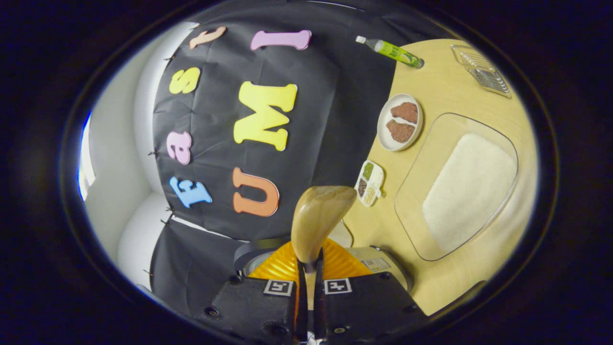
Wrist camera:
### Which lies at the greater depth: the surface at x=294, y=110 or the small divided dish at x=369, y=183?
The surface at x=294, y=110.

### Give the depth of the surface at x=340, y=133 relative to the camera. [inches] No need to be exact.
27 in.

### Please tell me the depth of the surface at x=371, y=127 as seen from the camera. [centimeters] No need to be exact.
65 cm.

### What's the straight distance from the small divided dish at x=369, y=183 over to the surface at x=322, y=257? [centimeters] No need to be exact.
51 cm.

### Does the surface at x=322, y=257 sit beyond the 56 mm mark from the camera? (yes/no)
Yes.

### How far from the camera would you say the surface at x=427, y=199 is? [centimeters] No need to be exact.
27 cm.

